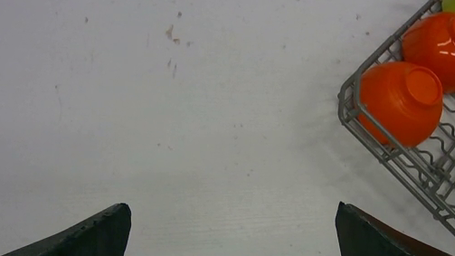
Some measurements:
If the glossy orange bowl seen at <401, 92> were pushed directly toward the centre of the photo, which way would it move in the image, left or right?
=> Left.
If you were aiming the camera, would you swing it right or left to put the dish rack seen at <439, 170> dead centre?
=> Right.
Suppose the image is cut down the middle and the two halves trade places. Would the part of the dish rack seen at <439, 170> then sit in the right-hand half?
=> No.
